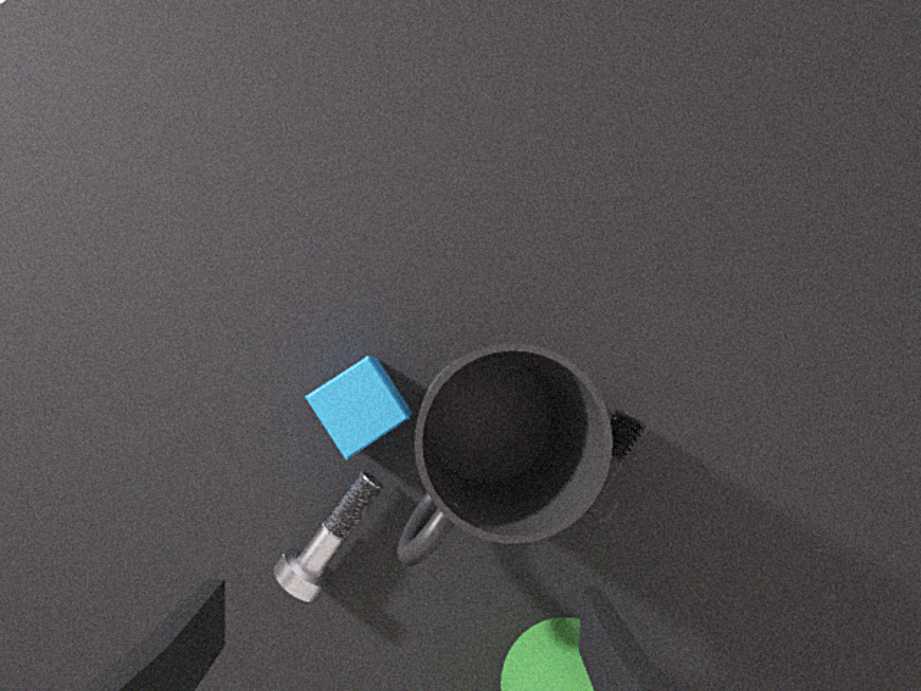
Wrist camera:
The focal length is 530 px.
three-part TCP move to the block: 3 centimeters left, then 3 centimeters up, then 13 centimeters forward
alignment offset from the tool axis to point (68, 305): 21 centimeters left, then 9 centimeters up
jaw alignment to the mug at (507, 449): 5 centimeters right, then 0 centimeters up
the bolt at (311, 563) left-right relation to gripper: Left
